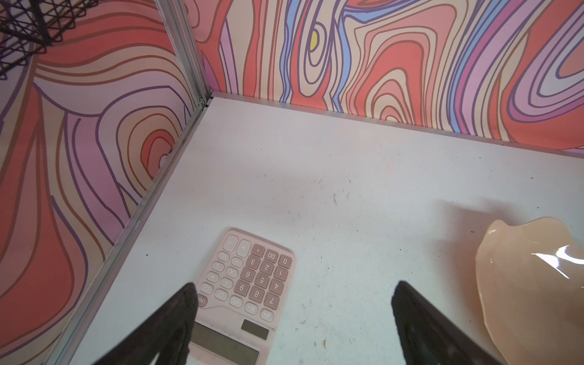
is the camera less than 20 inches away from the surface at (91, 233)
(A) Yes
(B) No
A

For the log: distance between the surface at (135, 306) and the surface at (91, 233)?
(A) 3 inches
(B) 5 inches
B

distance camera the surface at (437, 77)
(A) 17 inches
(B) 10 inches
A

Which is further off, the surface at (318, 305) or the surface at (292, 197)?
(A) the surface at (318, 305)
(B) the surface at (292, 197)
B

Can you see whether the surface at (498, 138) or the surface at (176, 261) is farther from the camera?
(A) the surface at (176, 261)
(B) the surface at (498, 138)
B

